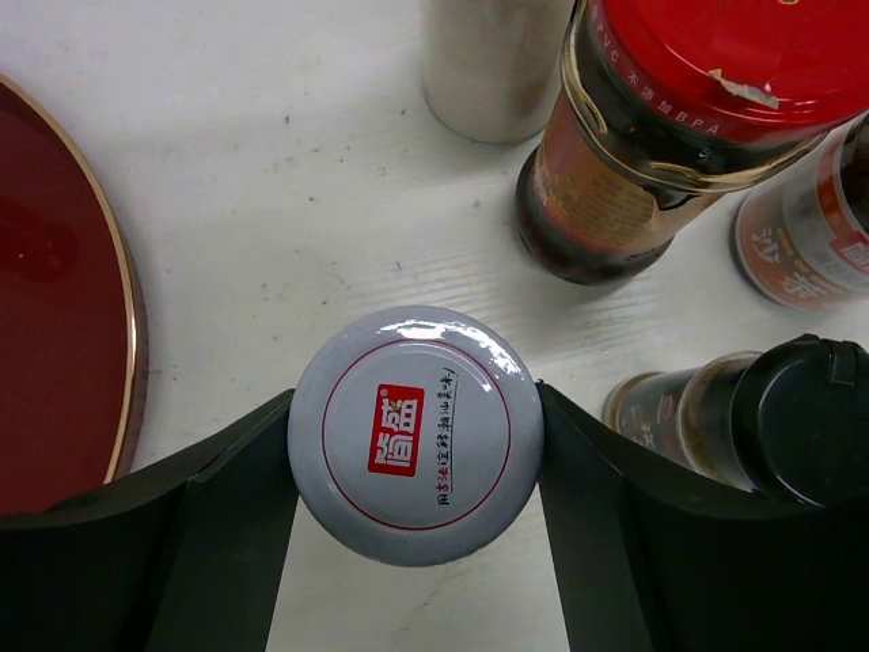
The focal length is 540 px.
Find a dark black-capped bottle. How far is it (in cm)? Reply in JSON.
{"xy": [761, 421], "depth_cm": 11.5}
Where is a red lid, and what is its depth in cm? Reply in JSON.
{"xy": [679, 109], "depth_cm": 10.2}
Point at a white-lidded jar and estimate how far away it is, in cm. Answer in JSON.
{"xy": [416, 432], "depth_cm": 11.8}
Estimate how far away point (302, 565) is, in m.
0.211
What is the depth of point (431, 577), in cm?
21.0
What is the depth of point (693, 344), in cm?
22.5
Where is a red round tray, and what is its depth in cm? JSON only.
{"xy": [54, 299], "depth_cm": 22.4}
